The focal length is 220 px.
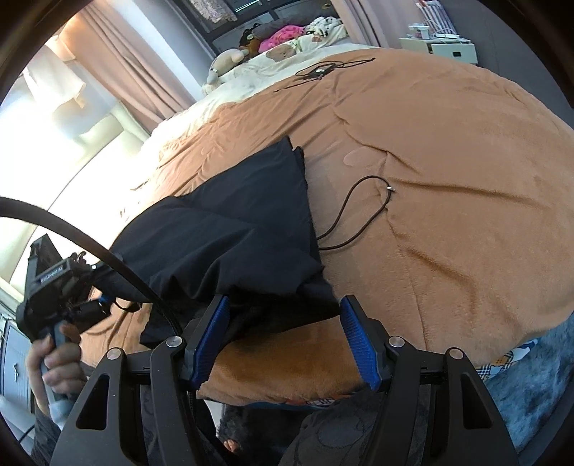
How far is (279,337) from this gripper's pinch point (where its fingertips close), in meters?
0.077

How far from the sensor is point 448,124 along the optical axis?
0.755 feet

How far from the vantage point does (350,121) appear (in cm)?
33.9

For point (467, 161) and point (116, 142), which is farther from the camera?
point (116, 142)

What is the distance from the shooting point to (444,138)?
22.0cm

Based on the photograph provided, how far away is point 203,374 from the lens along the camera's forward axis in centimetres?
7.0

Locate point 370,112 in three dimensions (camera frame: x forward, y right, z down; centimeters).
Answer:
(32.9, 15.1, -22.8)

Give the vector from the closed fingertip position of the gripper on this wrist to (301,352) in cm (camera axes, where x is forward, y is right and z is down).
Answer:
(4.2, 1.3, 5.7)

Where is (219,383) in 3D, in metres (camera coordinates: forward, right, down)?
(0.189, -0.067, 0.144)

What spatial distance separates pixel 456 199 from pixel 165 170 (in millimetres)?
924

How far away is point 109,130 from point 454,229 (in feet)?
5.846

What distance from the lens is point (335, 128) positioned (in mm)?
351

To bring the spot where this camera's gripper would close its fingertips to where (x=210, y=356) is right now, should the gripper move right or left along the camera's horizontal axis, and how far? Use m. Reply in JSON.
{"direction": "left", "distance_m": 0.031}

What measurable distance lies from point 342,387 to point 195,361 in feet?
0.415

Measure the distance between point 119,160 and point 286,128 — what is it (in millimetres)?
1302

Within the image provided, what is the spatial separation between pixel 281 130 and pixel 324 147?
0.167 meters

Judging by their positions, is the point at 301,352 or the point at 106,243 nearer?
the point at 301,352

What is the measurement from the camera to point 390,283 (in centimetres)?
16.6

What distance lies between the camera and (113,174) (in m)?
1.048

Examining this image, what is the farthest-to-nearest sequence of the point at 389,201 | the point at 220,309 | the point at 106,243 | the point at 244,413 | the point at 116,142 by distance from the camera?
the point at 116,142 → the point at 106,243 → the point at 244,413 → the point at 389,201 → the point at 220,309

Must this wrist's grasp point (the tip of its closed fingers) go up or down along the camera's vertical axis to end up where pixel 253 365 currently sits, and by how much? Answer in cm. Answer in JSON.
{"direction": "down", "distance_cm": 7.8}

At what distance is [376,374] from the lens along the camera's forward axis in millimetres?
63

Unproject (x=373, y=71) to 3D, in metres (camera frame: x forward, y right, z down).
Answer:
(0.432, 0.233, -0.446)

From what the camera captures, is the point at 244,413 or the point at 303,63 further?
the point at 303,63

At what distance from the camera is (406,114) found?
28.3 centimetres

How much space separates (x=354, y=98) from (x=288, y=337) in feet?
1.508

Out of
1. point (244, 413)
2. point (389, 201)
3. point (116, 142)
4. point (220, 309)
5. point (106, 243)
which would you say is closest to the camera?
point (220, 309)
